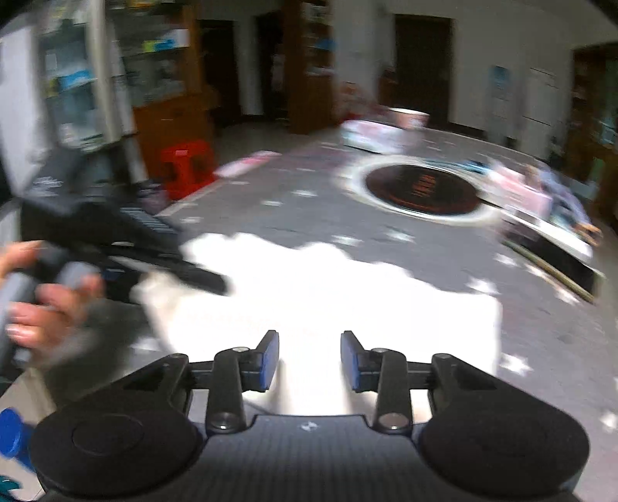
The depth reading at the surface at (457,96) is 3.46 m.
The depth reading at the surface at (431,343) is 0.19 m.
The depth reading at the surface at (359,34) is 3.00 m.
